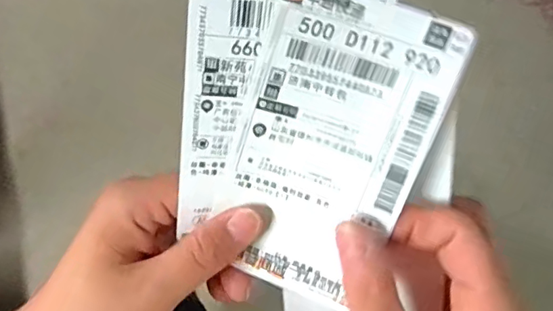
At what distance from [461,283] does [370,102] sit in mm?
81

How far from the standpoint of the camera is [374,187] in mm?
222

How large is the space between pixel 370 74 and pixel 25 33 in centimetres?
151.9

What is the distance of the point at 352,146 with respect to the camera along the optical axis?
220mm

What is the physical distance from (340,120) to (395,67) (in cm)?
3.0

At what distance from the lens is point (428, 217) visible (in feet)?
0.726

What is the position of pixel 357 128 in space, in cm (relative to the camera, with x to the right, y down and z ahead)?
(3.3, -1.1, 21.7)

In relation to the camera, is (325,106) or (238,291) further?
(238,291)

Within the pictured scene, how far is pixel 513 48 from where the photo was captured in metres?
1.495

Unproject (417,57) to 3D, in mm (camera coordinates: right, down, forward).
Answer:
(55, -38, 204)

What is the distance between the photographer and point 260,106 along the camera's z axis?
214mm

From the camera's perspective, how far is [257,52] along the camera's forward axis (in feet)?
0.665

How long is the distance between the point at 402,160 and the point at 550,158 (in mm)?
1418

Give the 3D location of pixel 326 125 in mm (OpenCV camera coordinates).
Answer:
(21, -12, 219)

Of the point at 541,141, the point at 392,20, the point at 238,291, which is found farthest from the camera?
the point at 541,141

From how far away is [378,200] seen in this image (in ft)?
0.732

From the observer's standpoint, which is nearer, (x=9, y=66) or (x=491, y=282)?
(x=491, y=282)

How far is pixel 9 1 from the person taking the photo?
1483mm

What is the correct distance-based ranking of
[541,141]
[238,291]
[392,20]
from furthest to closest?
[541,141], [238,291], [392,20]

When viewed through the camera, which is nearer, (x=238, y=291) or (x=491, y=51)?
(x=238, y=291)

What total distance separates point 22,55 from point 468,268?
1.537m

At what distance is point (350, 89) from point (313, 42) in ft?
0.080

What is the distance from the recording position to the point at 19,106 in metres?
1.488
